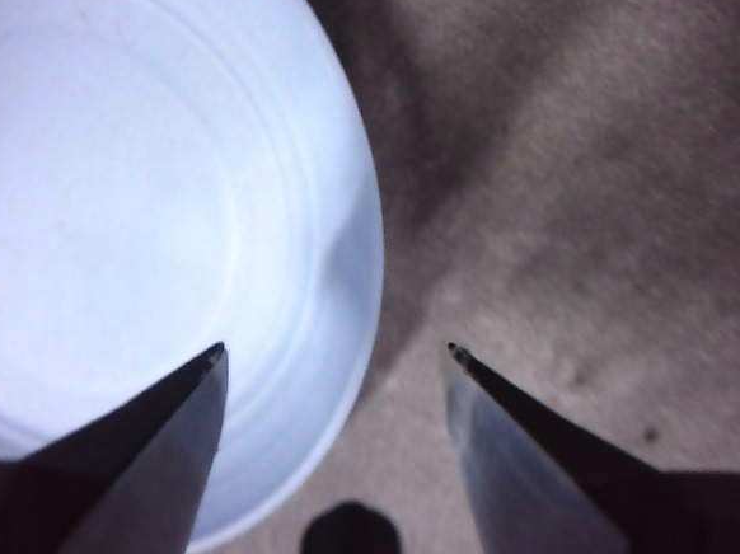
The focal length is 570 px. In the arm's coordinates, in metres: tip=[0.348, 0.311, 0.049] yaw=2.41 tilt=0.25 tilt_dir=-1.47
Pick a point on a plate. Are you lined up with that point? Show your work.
Plate: pixel (117, 200)
Spot straight below the gripper: (353, 335)
Offset right in the image ≈ -0.073 m
Offset up in the image ≈ 0.032 m
Image right, in the arm's axes = (cos(yaw), sin(yaw)) = (cos(2.41), sin(2.41)) = (-0.744, 0.668)
Image up, in the arm's axes = (-sin(yaw), cos(yaw)) = (-0.668, -0.744)
Move = offset right * image right + offset up * image up = -0.073 * (-0.744, 0.668) + 0.032 * (-0.668, -0.744) = (0.033, -0.073) m
New position = tip + move = (0.348, 0.311) + (0.033, -0.073) = (0.381, 0.238) m
Length of the move = sqrt(0.033^2 + (-0.073)^2) = 0.080 m
Lined up (within 0.02 m)? 0.080 >= 0.02, so no
